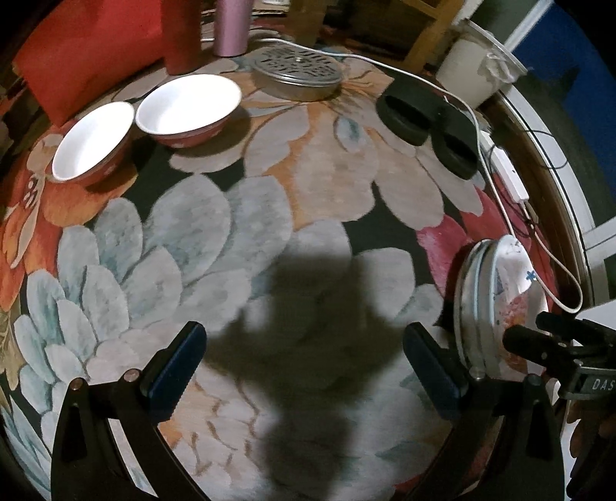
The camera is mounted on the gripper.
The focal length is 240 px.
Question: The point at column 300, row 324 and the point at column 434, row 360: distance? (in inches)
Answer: 4.9

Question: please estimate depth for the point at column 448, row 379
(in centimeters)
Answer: 6.4

